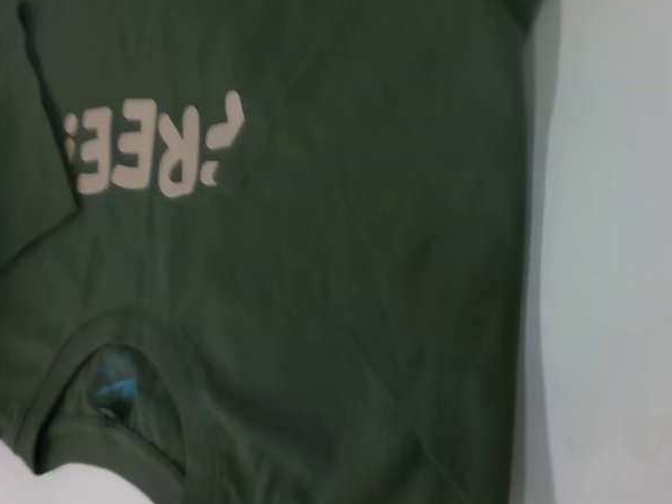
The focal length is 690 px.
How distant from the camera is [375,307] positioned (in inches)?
11.63

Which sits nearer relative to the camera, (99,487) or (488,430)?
(488,430)

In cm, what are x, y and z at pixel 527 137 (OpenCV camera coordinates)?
(7.3, -4.4, 26.4)

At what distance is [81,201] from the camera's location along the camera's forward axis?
44.3 cm

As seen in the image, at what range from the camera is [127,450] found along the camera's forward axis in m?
0.389

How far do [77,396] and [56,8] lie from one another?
0.265 meters

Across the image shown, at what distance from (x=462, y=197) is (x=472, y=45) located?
60 mm

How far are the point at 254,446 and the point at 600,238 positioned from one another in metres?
0.185

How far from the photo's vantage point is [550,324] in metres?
0.252

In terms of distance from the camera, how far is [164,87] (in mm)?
400

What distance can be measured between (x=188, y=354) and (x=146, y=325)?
0.128 feet

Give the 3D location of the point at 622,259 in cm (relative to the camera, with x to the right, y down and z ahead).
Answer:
(9.8, 0.3, 23.8)

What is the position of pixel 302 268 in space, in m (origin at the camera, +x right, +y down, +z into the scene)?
(-0.016, 0.008, 0.324)

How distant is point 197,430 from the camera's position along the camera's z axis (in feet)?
1.162

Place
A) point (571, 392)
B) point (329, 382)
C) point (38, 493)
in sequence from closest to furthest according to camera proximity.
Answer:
1. point (571, 392)
2. point (329, 382)
3. point (38, 493)

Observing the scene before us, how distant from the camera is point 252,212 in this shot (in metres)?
0.348

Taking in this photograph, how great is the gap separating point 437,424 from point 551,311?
0.209ft

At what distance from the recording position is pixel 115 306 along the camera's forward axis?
40.9cm

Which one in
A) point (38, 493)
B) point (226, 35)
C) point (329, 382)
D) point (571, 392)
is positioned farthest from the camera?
point (38, 493)

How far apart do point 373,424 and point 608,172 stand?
13.7 centimetres

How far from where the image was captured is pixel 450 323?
0.895ft

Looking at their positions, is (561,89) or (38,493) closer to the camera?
(561,89)

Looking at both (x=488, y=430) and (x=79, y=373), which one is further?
(x=79, y=373)
